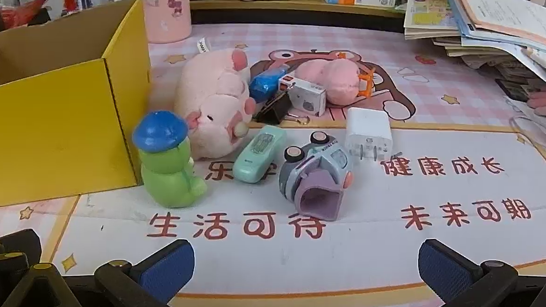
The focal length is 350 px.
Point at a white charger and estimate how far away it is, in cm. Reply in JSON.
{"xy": [367, 128], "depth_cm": 31.8}
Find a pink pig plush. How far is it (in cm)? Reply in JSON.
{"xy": [217, 107], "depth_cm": 28.6}
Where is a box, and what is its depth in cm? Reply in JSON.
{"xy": [43, 107], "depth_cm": 20.3}
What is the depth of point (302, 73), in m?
0.381
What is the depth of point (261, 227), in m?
0.253
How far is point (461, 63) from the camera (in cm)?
55.1
